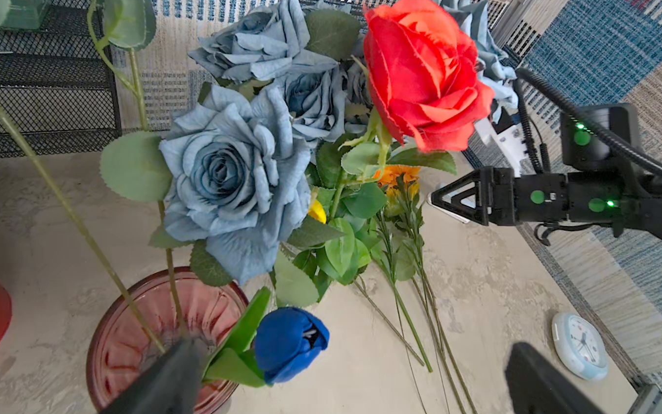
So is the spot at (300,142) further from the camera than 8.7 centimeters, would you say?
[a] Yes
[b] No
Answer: [a]
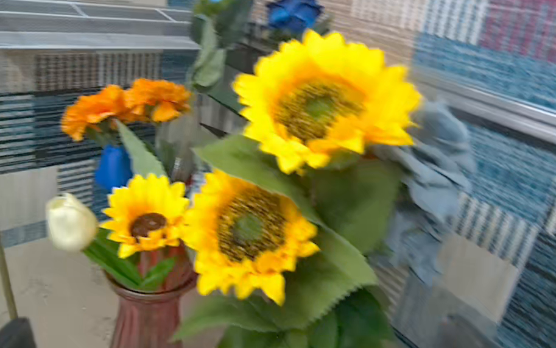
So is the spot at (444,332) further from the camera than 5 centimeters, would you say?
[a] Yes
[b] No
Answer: [a]
